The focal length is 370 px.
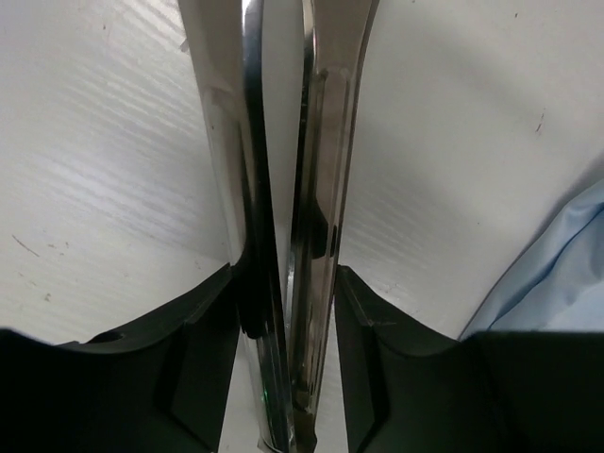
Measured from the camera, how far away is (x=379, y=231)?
154 millimetres

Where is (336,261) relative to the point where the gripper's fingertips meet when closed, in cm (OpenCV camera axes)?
(2.0, -0.3, 0.5)

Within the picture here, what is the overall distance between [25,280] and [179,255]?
0.064m

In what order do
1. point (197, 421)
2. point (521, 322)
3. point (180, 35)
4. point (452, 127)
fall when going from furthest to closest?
1. point (521, 322)
2. point (452, 127)
3. point (180, 35)
4. point (197, 421)

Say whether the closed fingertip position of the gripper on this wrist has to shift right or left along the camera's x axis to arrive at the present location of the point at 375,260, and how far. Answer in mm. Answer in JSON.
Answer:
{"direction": "right", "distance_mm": 37}

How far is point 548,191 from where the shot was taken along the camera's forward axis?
0.501 feet

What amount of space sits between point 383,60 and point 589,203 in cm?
10.1

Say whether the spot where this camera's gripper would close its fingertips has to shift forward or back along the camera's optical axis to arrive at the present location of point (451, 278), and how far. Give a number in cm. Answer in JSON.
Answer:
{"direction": "forward", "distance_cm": 1.8}

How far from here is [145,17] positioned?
11.4 cm

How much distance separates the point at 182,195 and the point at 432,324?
5.07 inches

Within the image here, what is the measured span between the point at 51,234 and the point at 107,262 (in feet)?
0.074

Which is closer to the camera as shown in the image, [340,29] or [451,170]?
[340,29]

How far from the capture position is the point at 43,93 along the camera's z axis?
0.120 meters

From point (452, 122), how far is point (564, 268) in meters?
0.077

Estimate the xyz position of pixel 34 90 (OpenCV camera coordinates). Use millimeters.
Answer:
(-87, -46, 120)

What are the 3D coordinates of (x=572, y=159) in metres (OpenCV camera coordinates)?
(0.109, -0.029, 0.148)

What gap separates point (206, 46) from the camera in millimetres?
115

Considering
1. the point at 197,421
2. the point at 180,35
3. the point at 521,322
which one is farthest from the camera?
the point at 521,322

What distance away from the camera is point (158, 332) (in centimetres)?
7.9

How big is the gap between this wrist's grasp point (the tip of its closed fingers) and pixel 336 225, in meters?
0.027

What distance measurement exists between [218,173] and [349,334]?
7.1cm

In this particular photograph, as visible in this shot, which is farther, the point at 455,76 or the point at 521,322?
the point at 521,322

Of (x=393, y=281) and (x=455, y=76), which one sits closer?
(x=455, y=76)

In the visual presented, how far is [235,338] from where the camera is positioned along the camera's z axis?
0.137 m

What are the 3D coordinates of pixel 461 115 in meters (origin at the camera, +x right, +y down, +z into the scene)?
(0.059, -0.042, 0.136)

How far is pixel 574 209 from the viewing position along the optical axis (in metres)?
0.149

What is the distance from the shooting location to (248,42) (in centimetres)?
11.6
